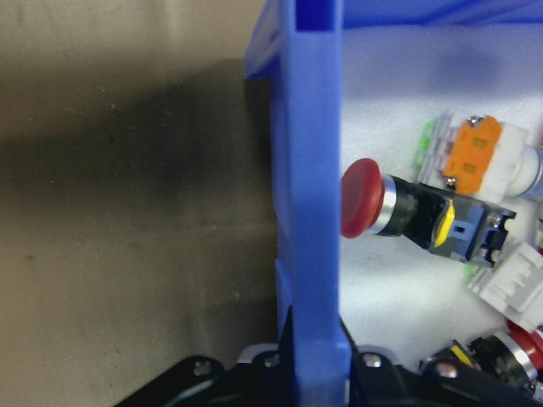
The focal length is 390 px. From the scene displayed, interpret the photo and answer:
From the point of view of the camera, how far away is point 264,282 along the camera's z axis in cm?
25.4

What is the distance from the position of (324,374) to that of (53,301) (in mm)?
185

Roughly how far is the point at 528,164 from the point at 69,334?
0.28m

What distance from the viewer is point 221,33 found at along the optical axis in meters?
0.22

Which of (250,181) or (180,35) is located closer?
(180,35)

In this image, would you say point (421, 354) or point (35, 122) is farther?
point (421, 354)

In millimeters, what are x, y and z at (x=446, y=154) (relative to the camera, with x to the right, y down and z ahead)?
(96, -28, 220)

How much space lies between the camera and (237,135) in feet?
0.76

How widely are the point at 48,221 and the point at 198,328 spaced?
0.11 m

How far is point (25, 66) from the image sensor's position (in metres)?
0.20

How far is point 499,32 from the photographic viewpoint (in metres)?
0.22

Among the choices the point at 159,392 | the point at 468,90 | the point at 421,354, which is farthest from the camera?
the point at 421,354

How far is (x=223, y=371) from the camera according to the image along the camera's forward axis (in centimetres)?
10.7

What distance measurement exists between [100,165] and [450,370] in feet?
0.63

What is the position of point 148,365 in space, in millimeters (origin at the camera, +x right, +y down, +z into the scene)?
(-80, 102, 247)

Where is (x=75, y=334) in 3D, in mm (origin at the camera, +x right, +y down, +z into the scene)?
(-119, 78, 233)

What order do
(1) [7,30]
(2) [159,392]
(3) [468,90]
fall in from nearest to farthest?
(2) [159,392], (1) [7,30], (3) [468,90]

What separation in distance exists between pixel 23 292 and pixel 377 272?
0.21 metres

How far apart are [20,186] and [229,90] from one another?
0.12m

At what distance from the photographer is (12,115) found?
0.660 ft

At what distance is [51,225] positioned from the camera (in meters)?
0.22

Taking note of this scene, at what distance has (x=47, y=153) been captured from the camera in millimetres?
209

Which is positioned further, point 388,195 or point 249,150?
point 249,150
